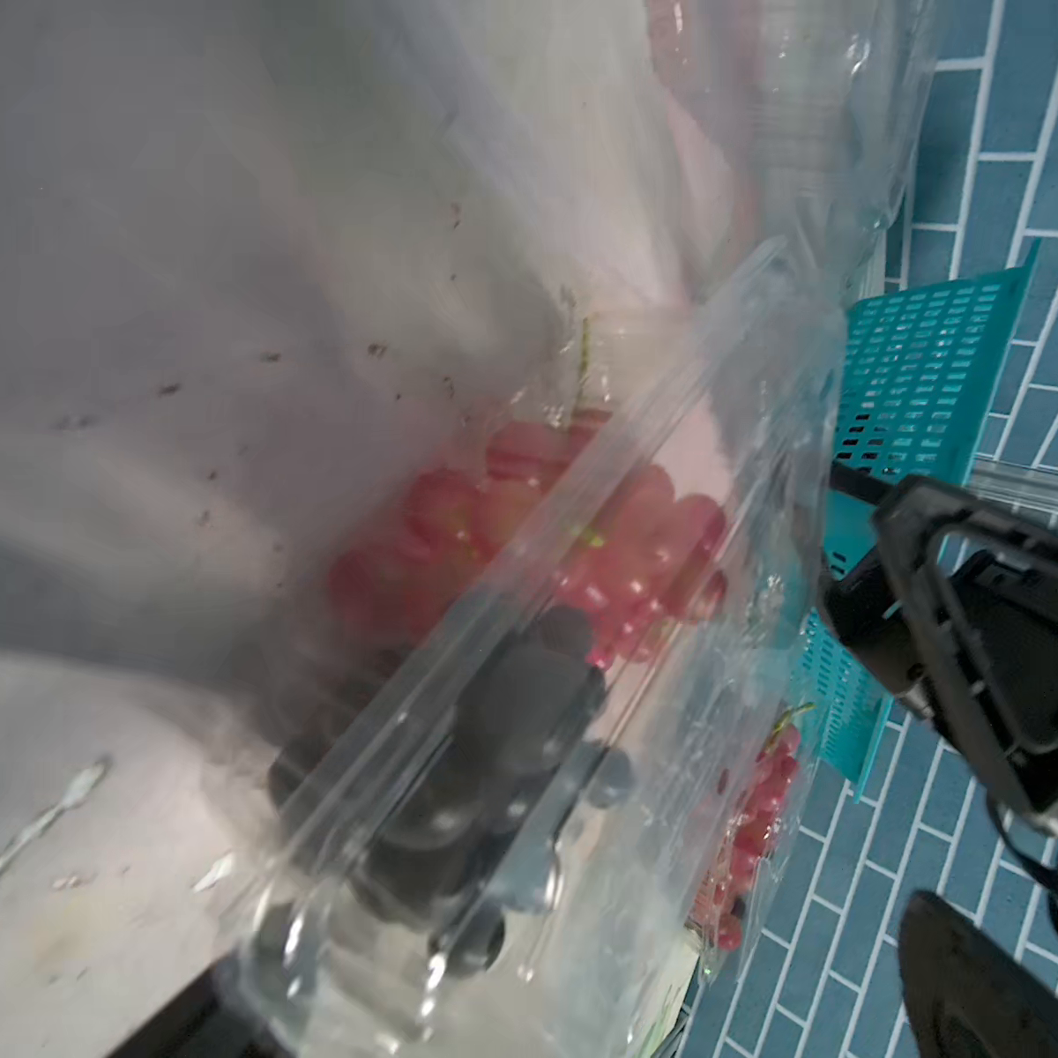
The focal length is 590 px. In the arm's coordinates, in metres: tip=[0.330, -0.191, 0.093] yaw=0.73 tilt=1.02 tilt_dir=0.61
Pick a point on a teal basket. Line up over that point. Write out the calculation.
Teal basket: at (929, 336)
Where the gripper would land: (301, 699)
Error right in the picture ~ 0.368 m
Error up in the picture ~ 0.009 m
Picture right, in the arm's axes = (cos(yaw), sin(yaw)) = (cos(0.73), sin(0.73)) = (0.745, 0.667)
Picture up, in the arm's axes = (-sin(yaw), cos(yaw)) = (-0.667, 0.745)
Move = error right * picture right + error up * picture up = 0.368 * (0.745, 0.667) + 0.009 * (-0.667, 0.745) = (0.268, 0.252) m
Target = tip + move = (0.330, -0.191) + (0.268, 0.252) = (0.598, 0.061) m
Distance to move = sqrt(0.268**2 + 0.252**2) = 0.368 m
Lined up before moving (within 0.02 m)? 0.368 >= 0.02, so no
